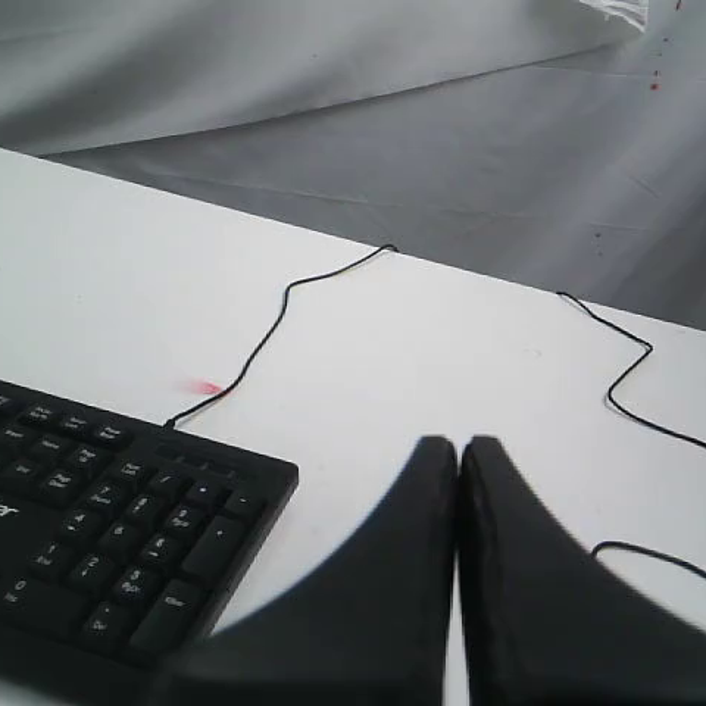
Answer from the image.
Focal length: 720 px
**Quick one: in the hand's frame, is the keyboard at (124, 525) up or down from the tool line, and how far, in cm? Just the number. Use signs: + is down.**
12.7

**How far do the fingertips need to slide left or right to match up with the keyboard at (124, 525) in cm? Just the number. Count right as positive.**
-14.5

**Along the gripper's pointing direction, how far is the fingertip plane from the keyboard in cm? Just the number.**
17.6

